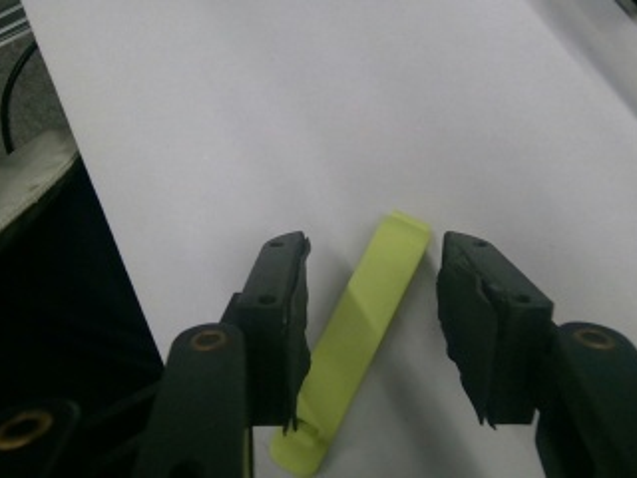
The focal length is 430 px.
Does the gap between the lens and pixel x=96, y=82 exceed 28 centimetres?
No
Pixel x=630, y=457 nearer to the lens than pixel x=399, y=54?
Yes
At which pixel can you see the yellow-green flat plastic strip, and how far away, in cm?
x=363, y=321, 10.0 centimetres
